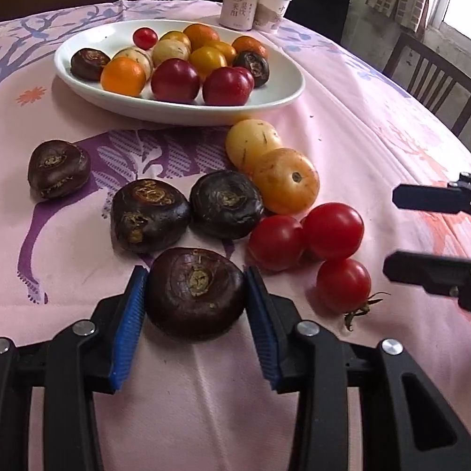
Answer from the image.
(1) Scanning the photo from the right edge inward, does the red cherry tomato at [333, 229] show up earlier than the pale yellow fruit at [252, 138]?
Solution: yes
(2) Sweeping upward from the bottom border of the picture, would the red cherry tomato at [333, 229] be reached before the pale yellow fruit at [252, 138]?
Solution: yes
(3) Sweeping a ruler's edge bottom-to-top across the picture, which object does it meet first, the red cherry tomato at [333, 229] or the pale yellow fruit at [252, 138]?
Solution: the red cherry tomato
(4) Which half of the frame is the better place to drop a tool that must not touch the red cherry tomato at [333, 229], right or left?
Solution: left
